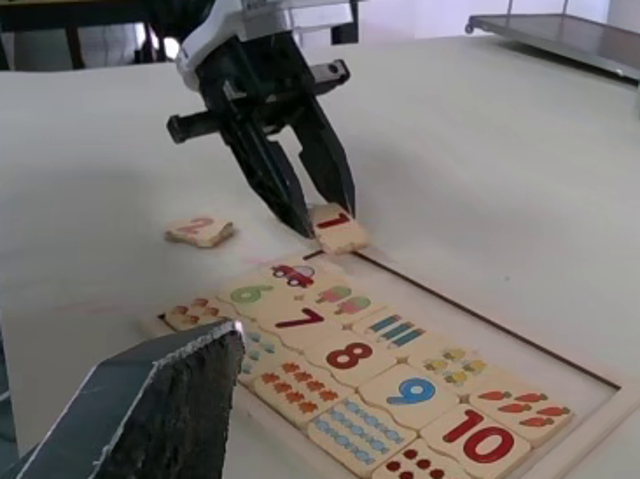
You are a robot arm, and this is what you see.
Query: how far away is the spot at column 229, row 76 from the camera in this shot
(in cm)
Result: 37.5
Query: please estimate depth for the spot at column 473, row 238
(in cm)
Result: 39.6
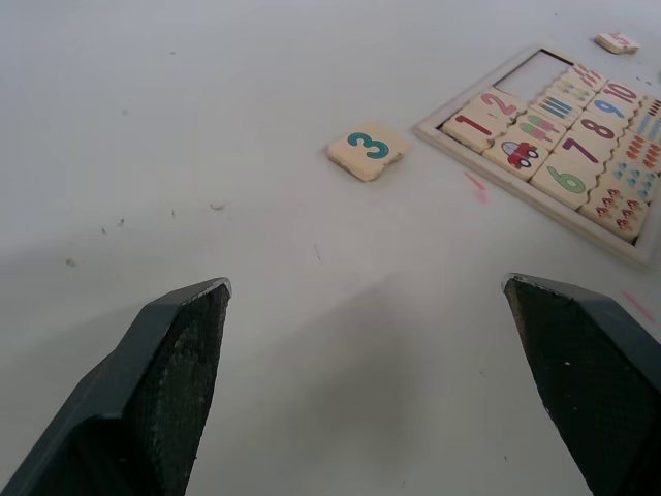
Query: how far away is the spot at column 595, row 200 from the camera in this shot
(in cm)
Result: 20.1
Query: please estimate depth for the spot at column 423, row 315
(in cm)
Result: 14.3
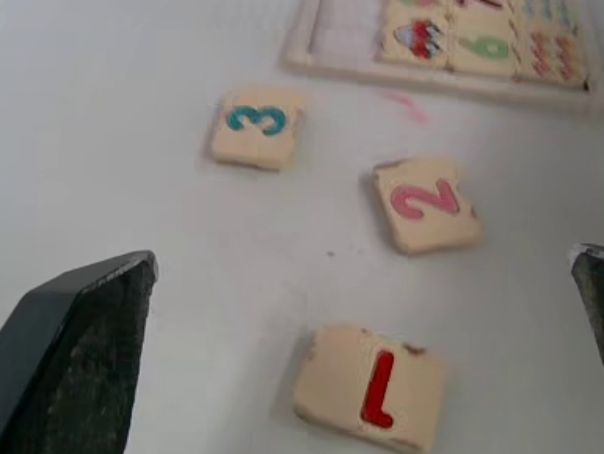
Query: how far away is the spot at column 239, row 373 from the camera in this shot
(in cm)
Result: 16.2
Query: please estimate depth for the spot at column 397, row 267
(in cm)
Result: 18.6
